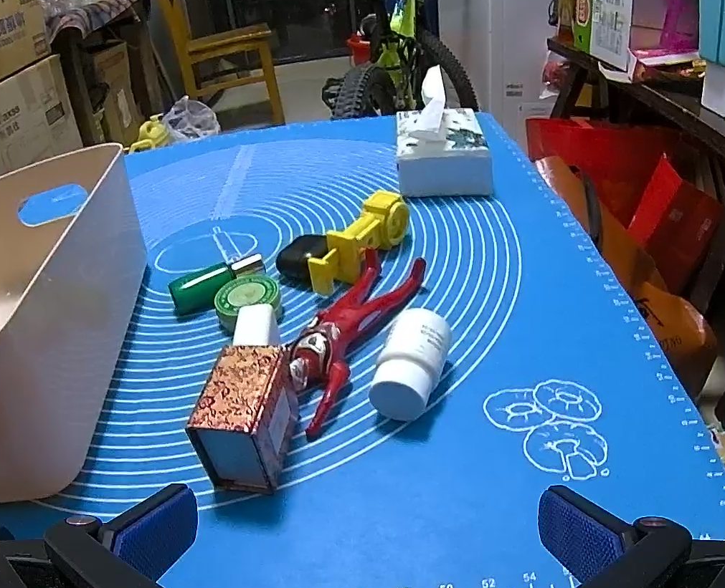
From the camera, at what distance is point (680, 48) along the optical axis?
2.713ft

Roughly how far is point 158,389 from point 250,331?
0.264 ft

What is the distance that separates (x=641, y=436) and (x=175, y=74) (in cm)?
217.0

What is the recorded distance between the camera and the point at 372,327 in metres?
0.364

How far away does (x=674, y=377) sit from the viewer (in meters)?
0.301

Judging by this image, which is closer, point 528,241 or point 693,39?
point 528,241

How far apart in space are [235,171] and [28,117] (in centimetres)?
76.9

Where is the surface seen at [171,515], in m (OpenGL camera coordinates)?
(-0.044, -0.049, -0.109)

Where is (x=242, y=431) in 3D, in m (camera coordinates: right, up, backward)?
(-0.055, -0.061, -0.233)

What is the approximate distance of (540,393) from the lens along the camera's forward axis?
11.88 inches

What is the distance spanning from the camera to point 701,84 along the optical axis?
2.675 ft

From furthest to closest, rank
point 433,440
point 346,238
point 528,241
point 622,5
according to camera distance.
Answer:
point 622,5
point 528,241
point 346,238
point 433,440

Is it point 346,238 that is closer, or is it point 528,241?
point 346,238

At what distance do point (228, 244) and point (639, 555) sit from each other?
45.1cm

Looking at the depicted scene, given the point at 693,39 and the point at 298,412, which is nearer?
the point at 298,412

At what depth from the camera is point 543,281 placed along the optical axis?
1.291ft

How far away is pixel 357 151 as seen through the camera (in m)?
0.633

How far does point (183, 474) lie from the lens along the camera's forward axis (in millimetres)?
277

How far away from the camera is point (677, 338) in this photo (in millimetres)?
713

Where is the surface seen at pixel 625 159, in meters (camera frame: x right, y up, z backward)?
(0.566, 0.311, -1.048)

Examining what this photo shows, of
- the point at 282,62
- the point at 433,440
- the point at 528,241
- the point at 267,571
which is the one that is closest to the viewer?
the point at 267,571

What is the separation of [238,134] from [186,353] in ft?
1.561

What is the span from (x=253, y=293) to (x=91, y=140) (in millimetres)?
1238
